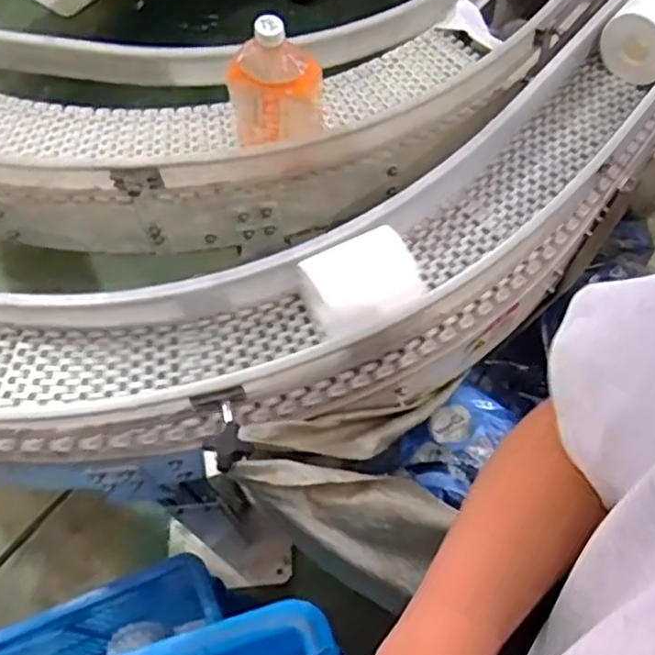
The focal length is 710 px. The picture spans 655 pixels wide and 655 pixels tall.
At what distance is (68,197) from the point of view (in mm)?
938

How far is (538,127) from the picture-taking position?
3.139 feet

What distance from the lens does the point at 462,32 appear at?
1033mm

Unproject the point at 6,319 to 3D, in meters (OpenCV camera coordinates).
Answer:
(-0.359, -0.010, 0.848)

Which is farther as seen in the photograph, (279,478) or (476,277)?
(476,277)

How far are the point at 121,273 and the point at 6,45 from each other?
729mm

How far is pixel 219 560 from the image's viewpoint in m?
1.476

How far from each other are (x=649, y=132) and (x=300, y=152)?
0.495 metres

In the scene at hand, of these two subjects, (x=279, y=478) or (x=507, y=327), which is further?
(x=507, y=327)

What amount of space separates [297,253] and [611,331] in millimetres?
485

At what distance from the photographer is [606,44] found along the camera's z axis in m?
0.974

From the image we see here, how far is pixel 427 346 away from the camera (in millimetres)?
815

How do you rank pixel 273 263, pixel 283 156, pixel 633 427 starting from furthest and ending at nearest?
pixel 283 156
pixel 273 263
pixel 633 427

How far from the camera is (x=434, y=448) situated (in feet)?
3.068

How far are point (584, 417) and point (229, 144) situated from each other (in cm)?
70.5

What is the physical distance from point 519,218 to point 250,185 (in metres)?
0.352

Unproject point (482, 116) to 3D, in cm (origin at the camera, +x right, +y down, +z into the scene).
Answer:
(22.4, -30.5, 99.2)

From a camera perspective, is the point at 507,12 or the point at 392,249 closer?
the point at 392,249

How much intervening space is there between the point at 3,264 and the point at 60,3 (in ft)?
3.263

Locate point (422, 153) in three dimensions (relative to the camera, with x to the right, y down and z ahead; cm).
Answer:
(13.6, -24.7, 98.4)

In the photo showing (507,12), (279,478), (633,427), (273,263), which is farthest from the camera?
(507,12)

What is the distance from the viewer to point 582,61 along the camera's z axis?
995mm

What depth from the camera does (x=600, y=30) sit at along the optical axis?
955mm
